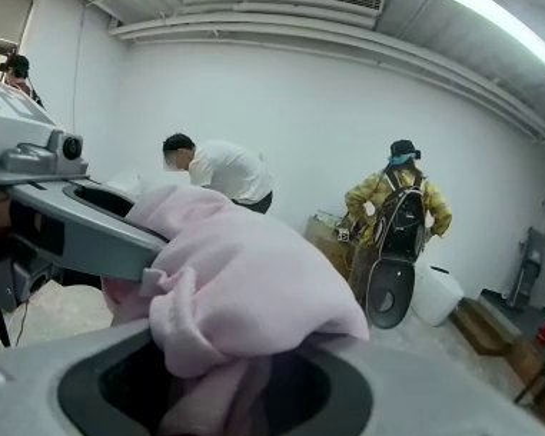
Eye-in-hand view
**Question:** So how far is the surface at (x=376, y=200) from the surface at (x=168, y=97)? Use m. Tell me briefly.
**Answer:** roughly 2.68 m

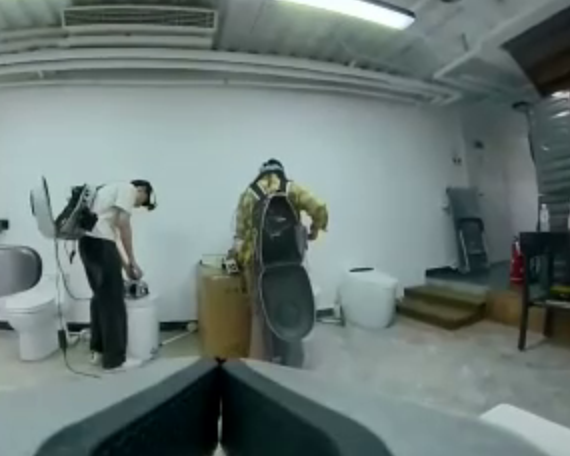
**Question:** So how far is the surface at (x=99, y=173) from the surface at (x=159, y=273)? Use m. Tell me briefly.
**Answer:** roughly 1.11 m

